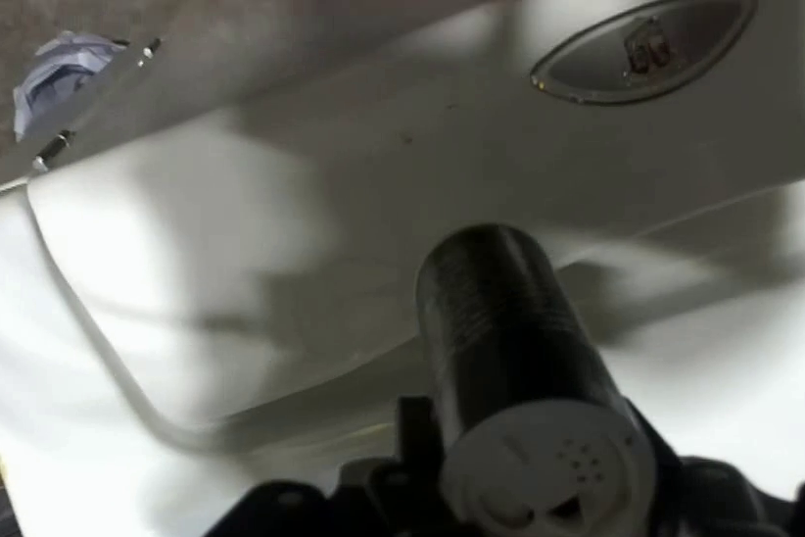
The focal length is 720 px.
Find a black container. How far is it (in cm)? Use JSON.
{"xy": [493, 304], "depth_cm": 16.2}
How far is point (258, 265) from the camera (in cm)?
31.4
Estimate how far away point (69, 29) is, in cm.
109.5
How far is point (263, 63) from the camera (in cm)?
32.6
